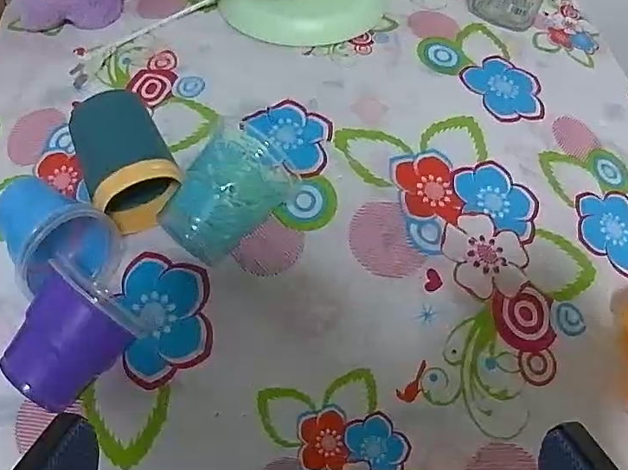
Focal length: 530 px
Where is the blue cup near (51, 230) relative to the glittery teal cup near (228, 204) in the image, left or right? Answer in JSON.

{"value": "left"}

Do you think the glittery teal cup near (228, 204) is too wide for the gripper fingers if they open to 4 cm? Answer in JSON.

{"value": true}

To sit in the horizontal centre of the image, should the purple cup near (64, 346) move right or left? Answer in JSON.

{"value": "right"}

